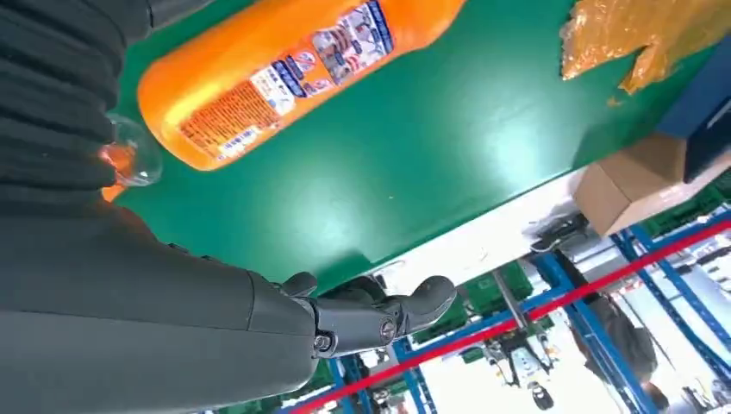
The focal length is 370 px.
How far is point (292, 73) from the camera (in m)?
0.256
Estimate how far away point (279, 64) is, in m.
0.250
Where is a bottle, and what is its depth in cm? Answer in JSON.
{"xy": [242, 81], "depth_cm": 25.0}
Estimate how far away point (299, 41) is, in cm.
24.5
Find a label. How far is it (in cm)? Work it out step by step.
Pixel: (346, 47)
Edges: (197, 146), (386, 22)
Apparent size = √((386 - 197)² + (146 - 22)²) = 226 px
Physical size ≈ 16.0 cm
Distance = focal length × physical size / apparent size = 370 × 16.0 / 226 = 26.2 cm
